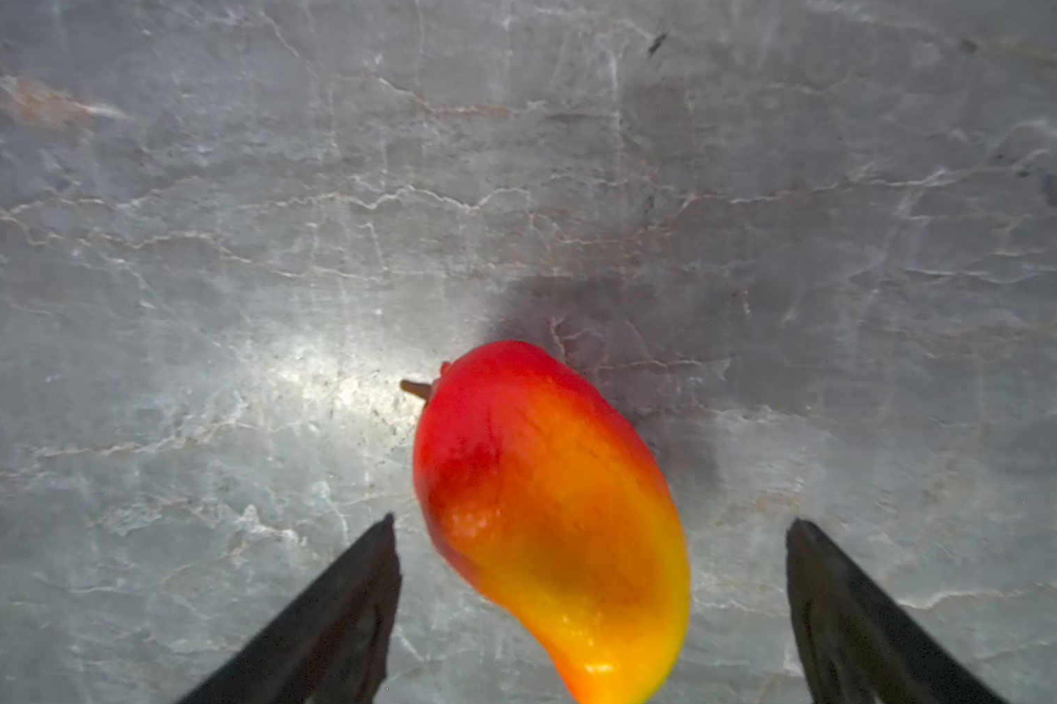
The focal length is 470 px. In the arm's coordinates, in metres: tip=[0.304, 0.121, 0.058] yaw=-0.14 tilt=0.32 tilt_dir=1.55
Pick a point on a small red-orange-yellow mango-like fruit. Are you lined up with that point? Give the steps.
Small red-orange-yellow mango-like fruit: pixel (549, 510)
Spot straight below the gripper: (586, 550)
Offset right in the picture ≈ -0.007 m
Offset up in the picture ≈ 0.009 m
Picture right, in the arm's axes = (cos(yaw), sin(yaw)) = (cos(-0.14), sin(-0.14)) = (0.990, -0.140)
Picture up, in the arm's axes = (-sin(yaw), cos(yaw)) = (0.140, 0.990)
Move = offset right × picture right + offset up × picture up = -0.007 × (0.990, -0.140) + 0.009 × (0.140, 0.990) = (-0.006, 0.010) m
New position = tip + move = (0.304, 0.121) + (-0.006, 0.010) = (0.298, 0.131) m
Distance to move = √((-0.006)² + 0.010²) = 0.012 m
Lined up (within 0.02 m)? 0.012 < 0.02, so yes
